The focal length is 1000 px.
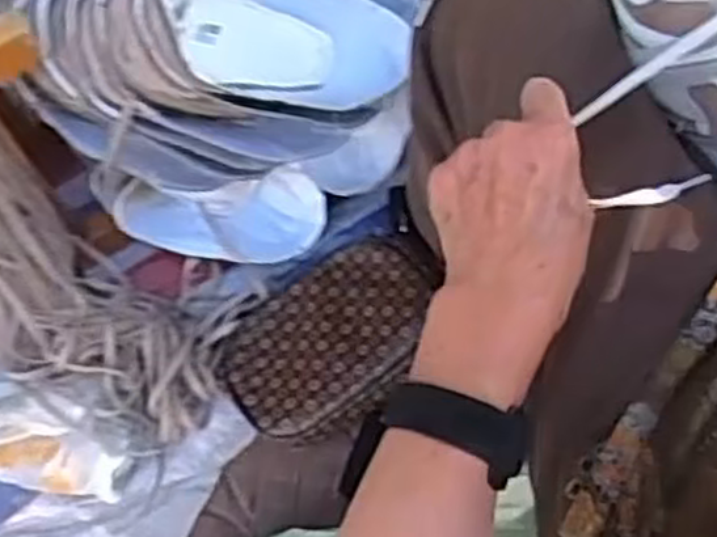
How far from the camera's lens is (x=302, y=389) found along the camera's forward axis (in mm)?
933

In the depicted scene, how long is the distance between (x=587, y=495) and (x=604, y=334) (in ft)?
0.27

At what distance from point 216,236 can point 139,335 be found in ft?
0.42

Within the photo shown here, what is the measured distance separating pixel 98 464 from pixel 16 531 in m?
0.11

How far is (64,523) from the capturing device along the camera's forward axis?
38.28 inches

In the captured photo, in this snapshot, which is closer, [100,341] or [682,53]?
[682,53]

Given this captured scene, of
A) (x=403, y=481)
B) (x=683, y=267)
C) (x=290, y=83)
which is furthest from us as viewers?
(x=290, y=83)

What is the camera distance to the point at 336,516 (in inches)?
36.59

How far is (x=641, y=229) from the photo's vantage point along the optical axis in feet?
1.73

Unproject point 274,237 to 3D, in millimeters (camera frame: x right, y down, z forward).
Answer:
(-85, -31, 1051)

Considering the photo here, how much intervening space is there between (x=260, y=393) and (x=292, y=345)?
0.06 metres

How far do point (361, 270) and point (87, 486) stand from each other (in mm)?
323

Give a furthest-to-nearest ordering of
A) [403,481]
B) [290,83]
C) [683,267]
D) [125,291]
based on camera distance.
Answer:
[125,291]
[290,83]
[683,267]
[403,481]

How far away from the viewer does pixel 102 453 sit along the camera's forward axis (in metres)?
0.95

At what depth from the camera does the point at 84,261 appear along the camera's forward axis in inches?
41.74

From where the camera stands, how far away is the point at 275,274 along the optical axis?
3.419 feet

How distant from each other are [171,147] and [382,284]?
232 mm

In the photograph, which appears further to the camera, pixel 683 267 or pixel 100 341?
pixel 100 341

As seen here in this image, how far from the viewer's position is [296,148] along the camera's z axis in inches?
37.70

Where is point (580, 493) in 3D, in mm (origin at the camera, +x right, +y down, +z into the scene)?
(111, 113, 493)

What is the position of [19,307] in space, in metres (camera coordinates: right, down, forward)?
(-0.314, 0.037, 0.977)

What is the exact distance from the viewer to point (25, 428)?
0.96m

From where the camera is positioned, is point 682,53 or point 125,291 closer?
point 682,53
